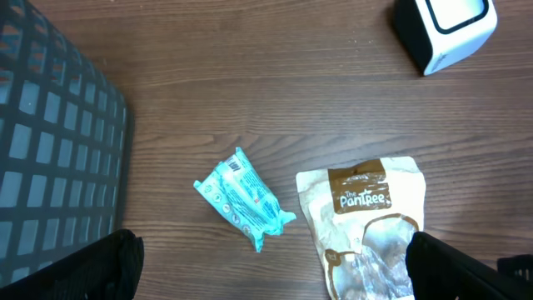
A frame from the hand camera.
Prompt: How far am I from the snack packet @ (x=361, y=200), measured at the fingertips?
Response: Roughly 26.3 cm.

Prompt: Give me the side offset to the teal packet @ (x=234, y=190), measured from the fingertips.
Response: About 4.1 cm left, I think.

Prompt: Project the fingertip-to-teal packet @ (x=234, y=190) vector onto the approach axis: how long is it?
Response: 21.4 cm forward.

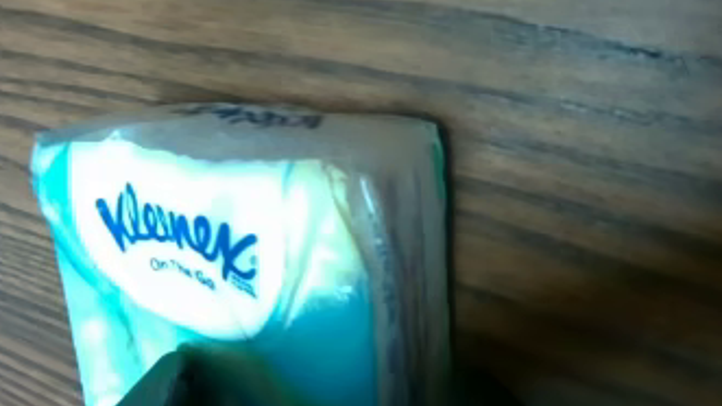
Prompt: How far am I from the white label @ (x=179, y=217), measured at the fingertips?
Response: Roughly 3.3 cm.

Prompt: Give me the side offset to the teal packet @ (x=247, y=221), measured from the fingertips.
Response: About 1.1 cm left, I think.

